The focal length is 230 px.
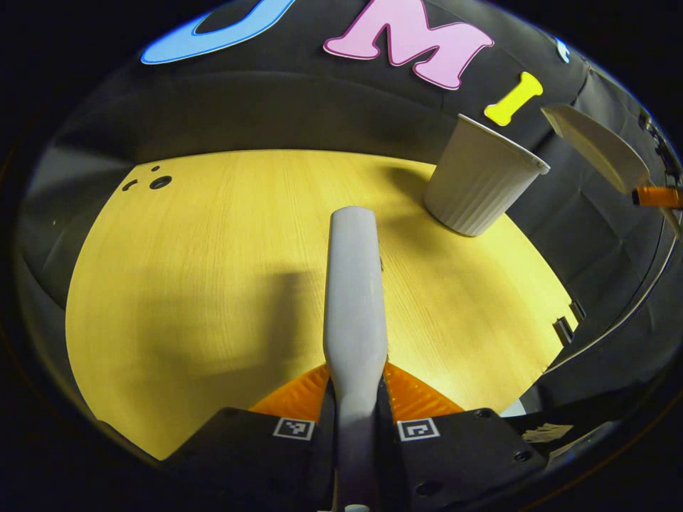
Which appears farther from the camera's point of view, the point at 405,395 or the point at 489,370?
the point at 489,370

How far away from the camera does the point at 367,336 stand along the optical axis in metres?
0.110

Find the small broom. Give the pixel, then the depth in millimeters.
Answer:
[353, 284], 128 millimeters

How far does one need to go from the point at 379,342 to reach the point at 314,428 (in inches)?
2.41

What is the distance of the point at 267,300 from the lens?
25.8cm

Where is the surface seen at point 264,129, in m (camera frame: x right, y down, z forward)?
(-0.196, -0.354, 0.458)

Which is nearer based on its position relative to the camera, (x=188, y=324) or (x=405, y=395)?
(x=405, y=395)

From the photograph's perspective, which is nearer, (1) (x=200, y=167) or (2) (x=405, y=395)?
(2) (x=405, y=395)

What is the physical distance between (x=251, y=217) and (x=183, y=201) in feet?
0.507

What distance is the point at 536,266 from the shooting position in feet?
1.453

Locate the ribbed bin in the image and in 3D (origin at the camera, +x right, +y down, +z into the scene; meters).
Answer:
(479, 178), at (0.248, -0.163, 0.335)

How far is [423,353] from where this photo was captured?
0.246 m

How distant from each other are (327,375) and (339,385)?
0.021m

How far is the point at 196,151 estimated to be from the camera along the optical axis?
0.445 meters

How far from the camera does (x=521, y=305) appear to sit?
33.4 cm

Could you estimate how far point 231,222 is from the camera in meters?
0.329

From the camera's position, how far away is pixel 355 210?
16.4 centimetres

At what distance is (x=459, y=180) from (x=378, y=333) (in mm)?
393

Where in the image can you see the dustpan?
[597,146]

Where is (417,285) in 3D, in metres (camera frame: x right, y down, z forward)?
(0.113, 0.050, 0.321)

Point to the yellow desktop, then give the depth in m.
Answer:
(202, 284), 0.250 m
